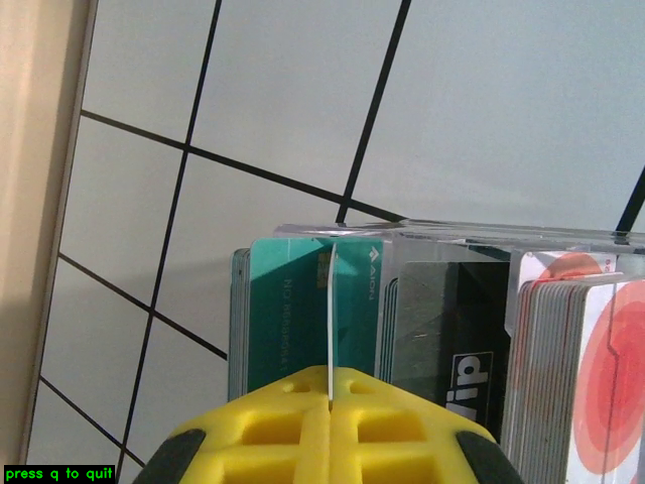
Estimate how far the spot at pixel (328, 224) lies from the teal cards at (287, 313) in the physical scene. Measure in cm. 7.6
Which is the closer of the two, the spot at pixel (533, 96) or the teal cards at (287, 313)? teal cards at (287, 313)
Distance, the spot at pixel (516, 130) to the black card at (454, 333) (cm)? 8.2
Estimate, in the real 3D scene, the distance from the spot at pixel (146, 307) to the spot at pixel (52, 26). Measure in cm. 19.6
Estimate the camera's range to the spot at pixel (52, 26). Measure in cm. 26.1
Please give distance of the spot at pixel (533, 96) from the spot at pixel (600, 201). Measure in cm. 4.4
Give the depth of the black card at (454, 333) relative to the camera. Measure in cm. 11.3
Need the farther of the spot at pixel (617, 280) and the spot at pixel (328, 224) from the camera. spot at pixel (328, 224)
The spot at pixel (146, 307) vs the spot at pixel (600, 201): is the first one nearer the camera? Nope.
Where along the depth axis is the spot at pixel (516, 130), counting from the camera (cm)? 14.6
